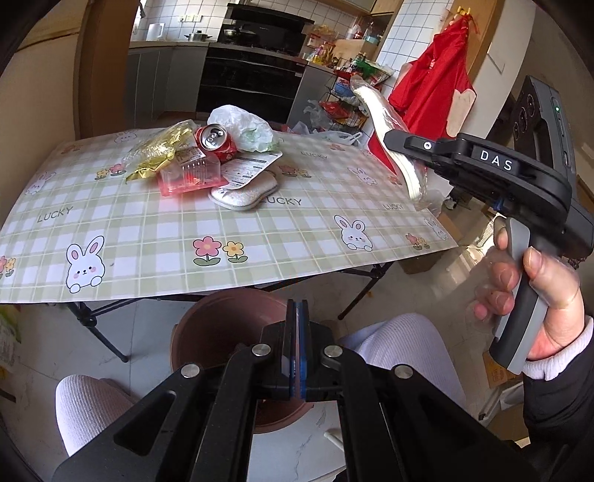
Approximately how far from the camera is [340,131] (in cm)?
160.1

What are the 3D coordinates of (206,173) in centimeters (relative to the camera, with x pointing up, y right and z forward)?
(12.6, -15.4, 35.9)

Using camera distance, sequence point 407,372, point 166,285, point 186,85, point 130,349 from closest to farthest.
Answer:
point 407,372, point 166,285, point 130,349, point 186,85

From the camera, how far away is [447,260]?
1.595 metres

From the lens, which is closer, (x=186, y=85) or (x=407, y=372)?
(x=407, y=372)

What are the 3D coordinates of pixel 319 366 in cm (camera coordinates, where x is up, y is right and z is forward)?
(-4.5, 0.9, 7.7)

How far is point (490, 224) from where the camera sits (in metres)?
2.862

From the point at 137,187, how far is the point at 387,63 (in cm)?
188.3

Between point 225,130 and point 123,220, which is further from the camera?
point 225,130

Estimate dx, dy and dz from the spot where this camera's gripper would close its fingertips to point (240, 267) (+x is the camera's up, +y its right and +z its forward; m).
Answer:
(0.005, -0.076, 0.178)

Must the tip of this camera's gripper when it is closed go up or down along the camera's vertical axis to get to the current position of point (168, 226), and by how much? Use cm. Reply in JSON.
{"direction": "up", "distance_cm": 6.6}

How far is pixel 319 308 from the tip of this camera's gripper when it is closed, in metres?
0.797

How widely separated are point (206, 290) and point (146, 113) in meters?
1.721

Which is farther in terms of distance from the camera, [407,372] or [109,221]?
[109,221]

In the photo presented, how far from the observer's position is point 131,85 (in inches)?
31.69

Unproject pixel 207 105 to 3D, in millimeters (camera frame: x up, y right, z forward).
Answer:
(1324, -823, 1730)

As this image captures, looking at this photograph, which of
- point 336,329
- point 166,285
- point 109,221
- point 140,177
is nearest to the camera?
point 166,285

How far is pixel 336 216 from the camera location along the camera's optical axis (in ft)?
1.534

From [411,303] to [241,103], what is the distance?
6.971 feet

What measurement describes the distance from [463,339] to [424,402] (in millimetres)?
1531

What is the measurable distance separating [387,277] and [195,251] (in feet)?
3.584

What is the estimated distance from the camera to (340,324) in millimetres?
874

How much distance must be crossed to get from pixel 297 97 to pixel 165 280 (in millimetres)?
2129

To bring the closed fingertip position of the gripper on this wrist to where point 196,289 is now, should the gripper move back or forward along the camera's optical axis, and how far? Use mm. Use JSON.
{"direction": "forward", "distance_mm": 135}

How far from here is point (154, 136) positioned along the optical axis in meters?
0.353

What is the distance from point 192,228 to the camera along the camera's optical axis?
0.327 meters

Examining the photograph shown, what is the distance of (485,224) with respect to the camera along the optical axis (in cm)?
287.7
